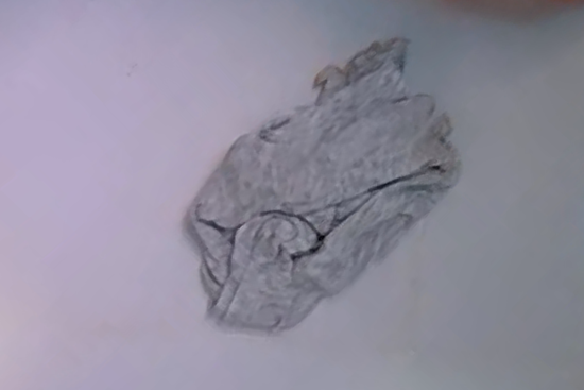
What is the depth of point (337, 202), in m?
0.384
